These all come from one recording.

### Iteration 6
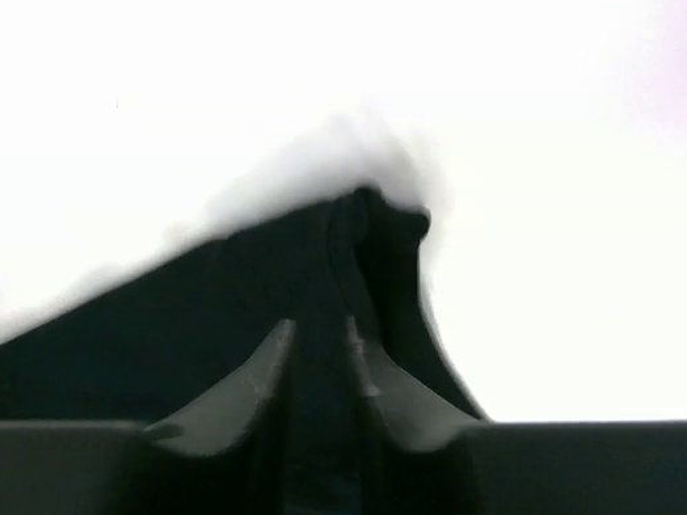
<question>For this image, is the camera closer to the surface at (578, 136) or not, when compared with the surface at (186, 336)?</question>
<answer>Yes</answer>
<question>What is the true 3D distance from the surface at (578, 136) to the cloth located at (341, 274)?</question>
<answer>10.5 cm</answer>

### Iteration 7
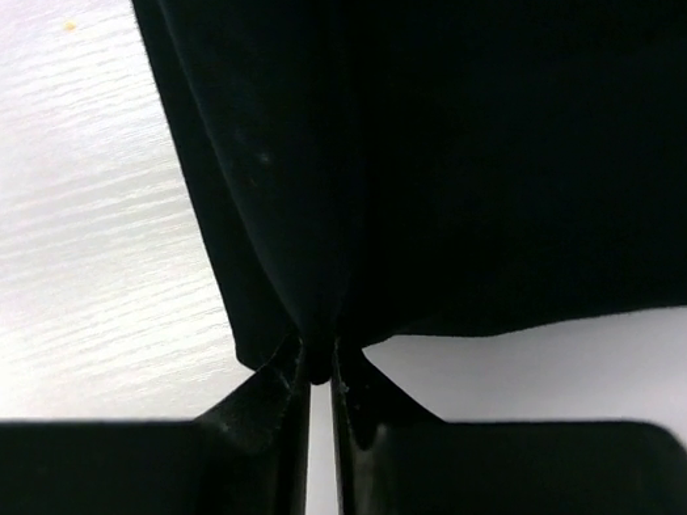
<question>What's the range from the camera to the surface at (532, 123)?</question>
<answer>15.6 cm</answer>
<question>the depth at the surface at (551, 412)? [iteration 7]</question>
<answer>17.3 cm</answer>
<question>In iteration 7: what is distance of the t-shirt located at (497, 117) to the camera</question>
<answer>15.6 cm</answer>
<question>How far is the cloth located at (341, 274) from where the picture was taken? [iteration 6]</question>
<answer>20.5 cm</answer>
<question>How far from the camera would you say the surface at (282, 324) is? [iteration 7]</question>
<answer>16.5 cm</answer>
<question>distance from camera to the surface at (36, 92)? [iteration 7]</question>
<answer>15.5 cm</answer>
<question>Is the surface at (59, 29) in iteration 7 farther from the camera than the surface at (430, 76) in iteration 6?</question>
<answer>No</answer>
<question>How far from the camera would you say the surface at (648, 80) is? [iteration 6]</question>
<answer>19.1 cm</answer>
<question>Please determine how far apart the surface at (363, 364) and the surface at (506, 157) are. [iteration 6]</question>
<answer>12.7 cm</answer>
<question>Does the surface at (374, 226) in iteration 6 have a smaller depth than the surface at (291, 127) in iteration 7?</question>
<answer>No</answer>
